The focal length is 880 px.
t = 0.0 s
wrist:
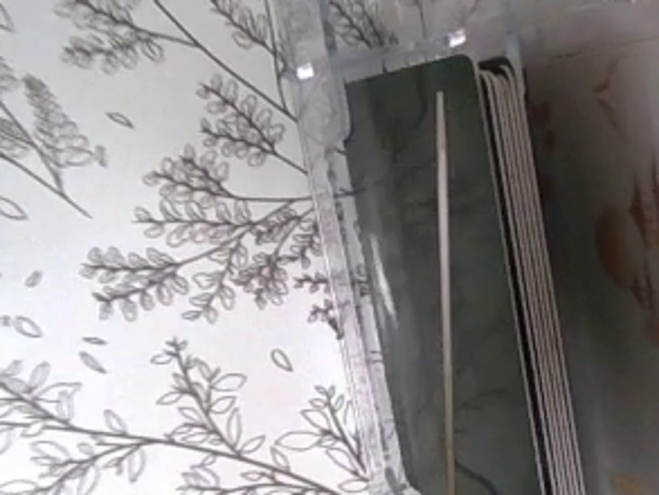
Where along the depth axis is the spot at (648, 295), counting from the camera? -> around 12.4 cm
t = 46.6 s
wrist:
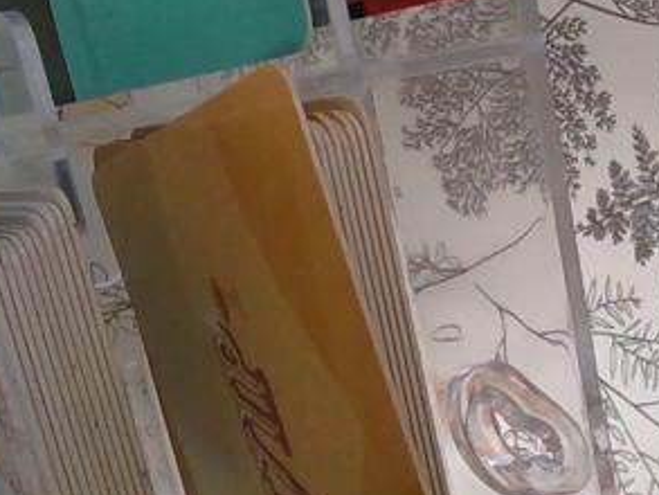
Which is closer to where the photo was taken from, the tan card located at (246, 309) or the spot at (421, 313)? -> the tan card located at (246, 309)
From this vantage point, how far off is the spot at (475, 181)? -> around 20.5 cm
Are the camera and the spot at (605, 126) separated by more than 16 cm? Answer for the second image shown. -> yes
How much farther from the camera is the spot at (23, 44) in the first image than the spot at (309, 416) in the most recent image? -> 8.0 cm
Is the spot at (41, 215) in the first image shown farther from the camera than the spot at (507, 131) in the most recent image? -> no
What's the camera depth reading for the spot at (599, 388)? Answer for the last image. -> around 22.6 cm
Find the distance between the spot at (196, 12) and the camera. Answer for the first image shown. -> around 17.7 cm
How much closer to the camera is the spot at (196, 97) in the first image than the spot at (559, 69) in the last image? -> 3.2 cm
